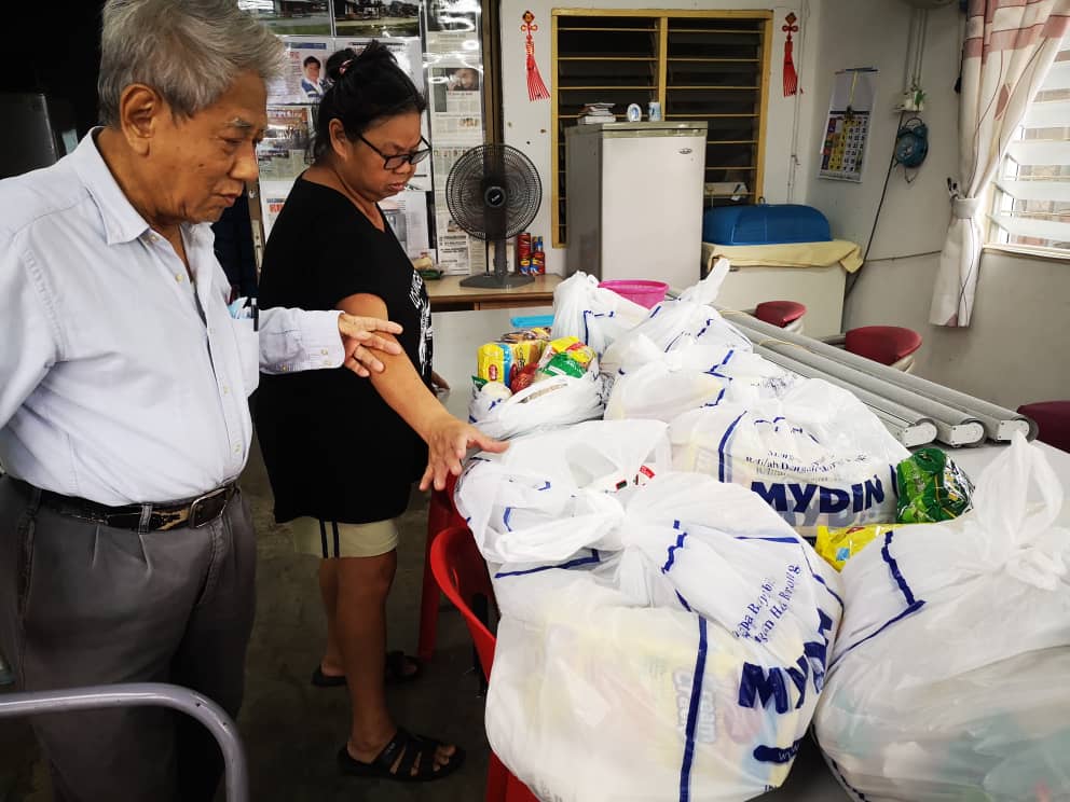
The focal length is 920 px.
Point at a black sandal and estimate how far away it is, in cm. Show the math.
Location: (403, 760)
Edge pixels: (338, 763), (464, 757)
Apparent size = √((464 - 338)² + (763 - 757)²) = 126 px
Actual size ≈ 25.0 cm
Depth = focal length · actual size / apparent size = 920 · 25.0 / 126 = 182.5 cm
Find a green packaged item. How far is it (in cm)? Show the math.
Location: (931, 488)
Edge pixels: (895, 473), (970, 505)
Apparent size = √((970 - 895)² + (505 - 473)²) = 82 px
Actual size ≈ 10.9 cm
Depth = focal length · actual size / apparent size = 920 · 10.9 / 82 = 122.3 cm
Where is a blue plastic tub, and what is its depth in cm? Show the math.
Location: (765, 224)
Edge pixels: (702, 224), (827, 224)
Apparent size = 827 - 702 = 125 px
Actual size ≈ 53.5 cm
Depth = focal length · actual size / apparent size = 920 · 53.5 / 125 = 393.8 cm
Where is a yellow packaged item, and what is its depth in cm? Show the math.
Location: (847, 541)
Edge pixels: (817, 551), (895, 525)
Apparent size = √((895 - 817)² + (551 - 525)²) = 82 px
Actual size ≈ 10.6 cm
Depth = focal length · actual size / apparent size = 920 · 10.6 / 82 = 118.9 cm
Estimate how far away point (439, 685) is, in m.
2.112
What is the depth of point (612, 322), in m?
1.836
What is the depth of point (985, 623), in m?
0.930
